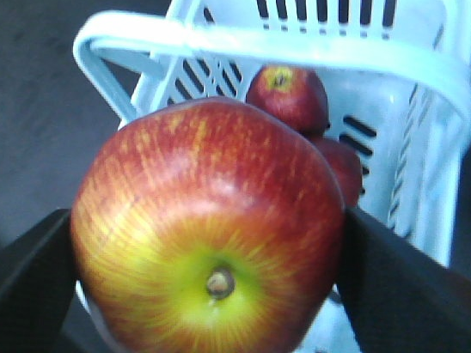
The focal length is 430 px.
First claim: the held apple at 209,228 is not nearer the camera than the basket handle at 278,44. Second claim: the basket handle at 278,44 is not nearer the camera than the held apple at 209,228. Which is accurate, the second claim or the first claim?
the second claim
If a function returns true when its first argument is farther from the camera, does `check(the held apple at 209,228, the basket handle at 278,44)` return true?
no
